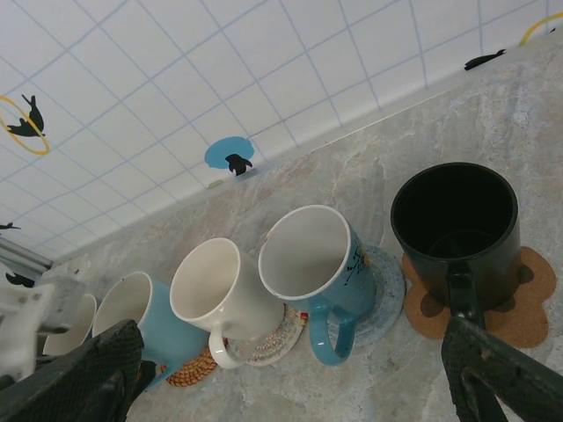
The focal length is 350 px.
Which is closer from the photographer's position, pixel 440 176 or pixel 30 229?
pixel 440 176

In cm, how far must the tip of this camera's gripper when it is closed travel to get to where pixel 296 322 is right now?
27.4

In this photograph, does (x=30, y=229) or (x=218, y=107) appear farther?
(x=30, y=229)

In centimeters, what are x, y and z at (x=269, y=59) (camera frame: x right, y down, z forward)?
(-2.0, -20.2, 45.5)

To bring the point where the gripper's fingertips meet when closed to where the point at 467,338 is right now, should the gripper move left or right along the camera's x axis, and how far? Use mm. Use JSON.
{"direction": "right", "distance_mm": 42}

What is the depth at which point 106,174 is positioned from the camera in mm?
606

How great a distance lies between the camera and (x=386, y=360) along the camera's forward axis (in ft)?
0.978

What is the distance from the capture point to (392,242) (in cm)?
35.9

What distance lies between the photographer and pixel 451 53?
45.2cm

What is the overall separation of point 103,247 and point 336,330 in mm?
540

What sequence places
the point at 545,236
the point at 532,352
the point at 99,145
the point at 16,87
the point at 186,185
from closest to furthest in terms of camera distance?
1. the point at 532,352
2. the point at 545,236
3. the point at 16,87
4. the point at 99,145
5. the point at 186,185

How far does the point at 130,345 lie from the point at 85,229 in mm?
745

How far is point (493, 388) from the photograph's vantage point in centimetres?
7.2

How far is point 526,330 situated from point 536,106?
0.791 feet

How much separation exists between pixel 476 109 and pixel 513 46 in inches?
5.20

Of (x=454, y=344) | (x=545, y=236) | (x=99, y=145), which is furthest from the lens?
(x=99, y=145)

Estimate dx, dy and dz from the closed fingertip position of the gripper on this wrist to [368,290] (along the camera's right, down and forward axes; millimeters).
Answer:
(68, 32, 195)

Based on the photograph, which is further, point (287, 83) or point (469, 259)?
point (287, 83)

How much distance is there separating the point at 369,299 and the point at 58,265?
2.354 ft

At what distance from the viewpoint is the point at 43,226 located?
0.713m

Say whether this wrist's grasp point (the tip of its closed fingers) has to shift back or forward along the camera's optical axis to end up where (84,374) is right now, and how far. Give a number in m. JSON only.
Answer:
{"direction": "back", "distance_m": 0.025}

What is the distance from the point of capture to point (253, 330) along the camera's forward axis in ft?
1.088

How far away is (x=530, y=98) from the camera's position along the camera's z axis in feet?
1.209

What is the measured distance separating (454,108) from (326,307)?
0.307 meters

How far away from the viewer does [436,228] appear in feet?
1.003

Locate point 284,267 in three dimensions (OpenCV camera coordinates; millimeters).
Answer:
(0, 49, 303)

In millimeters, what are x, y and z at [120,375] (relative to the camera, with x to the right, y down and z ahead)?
(-41, 41, 84)
